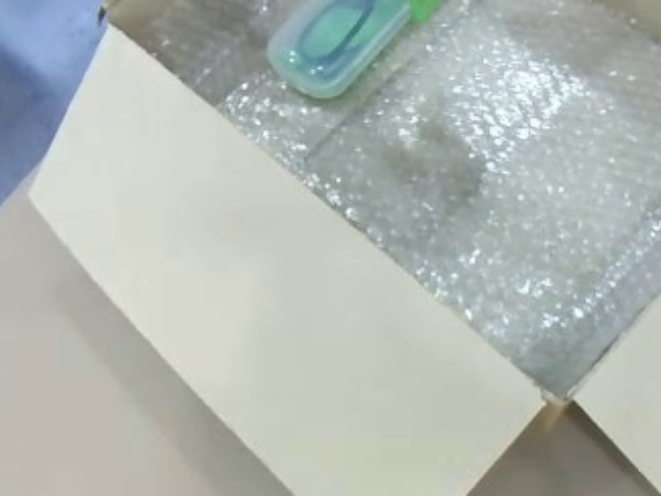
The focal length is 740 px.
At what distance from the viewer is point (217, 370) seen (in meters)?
0.388

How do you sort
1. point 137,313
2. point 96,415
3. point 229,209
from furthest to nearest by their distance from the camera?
point 96,415 → point 137,313 → point 229,209

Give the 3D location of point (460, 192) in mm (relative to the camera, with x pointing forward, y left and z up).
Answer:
(444, -78, 34)

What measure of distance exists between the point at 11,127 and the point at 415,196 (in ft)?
5.248

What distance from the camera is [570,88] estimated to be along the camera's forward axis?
0.453 meters

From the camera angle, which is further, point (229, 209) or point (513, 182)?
point (513, 182)

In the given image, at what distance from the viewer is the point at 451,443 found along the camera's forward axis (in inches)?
12.66

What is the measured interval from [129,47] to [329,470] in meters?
0.272

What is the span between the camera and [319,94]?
474mm

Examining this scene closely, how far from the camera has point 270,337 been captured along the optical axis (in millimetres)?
371

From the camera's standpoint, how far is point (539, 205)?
431 millimetres

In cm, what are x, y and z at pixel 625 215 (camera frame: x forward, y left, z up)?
(41.6, -17.4, 2.3)

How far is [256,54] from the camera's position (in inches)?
19.98

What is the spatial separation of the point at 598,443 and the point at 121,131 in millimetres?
331

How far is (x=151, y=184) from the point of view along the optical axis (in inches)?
16.32

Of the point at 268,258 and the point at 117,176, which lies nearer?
the point at 268,258

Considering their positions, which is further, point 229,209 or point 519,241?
point 519,241

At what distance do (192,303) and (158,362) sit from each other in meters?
0.086

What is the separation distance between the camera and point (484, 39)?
18.81 inches

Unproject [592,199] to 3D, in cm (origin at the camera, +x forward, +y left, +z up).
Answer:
(42.5, -15.6, 3.2)

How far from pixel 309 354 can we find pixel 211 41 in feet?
0.840

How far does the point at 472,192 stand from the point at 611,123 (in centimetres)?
10.1

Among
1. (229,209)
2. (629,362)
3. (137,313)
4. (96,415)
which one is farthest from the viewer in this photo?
(96,415)
